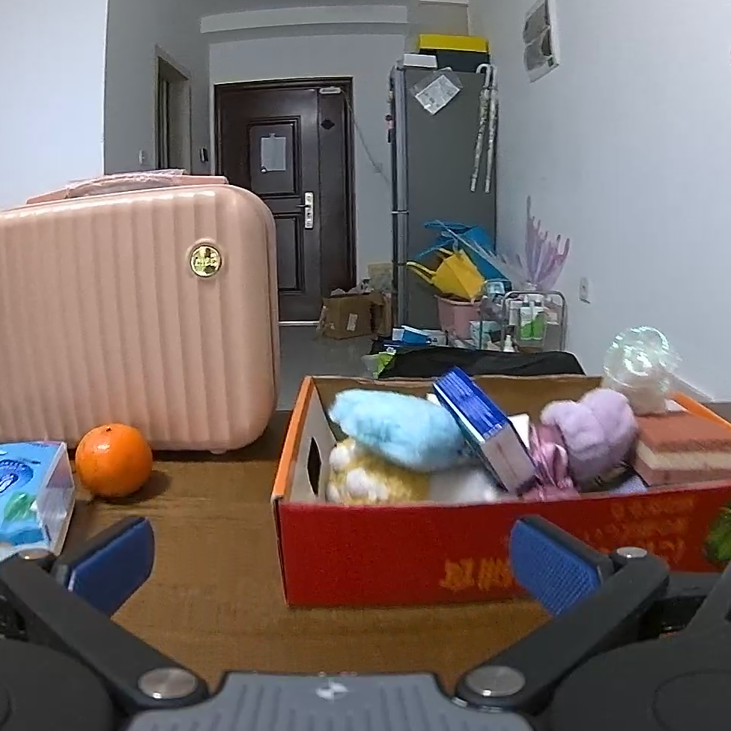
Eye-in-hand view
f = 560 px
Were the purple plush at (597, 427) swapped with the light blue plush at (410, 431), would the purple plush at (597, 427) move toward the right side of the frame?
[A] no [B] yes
A

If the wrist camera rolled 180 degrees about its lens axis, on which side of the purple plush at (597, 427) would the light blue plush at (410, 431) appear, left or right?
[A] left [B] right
B

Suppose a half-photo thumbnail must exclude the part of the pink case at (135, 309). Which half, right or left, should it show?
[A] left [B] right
B

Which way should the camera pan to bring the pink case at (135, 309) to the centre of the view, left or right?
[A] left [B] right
A

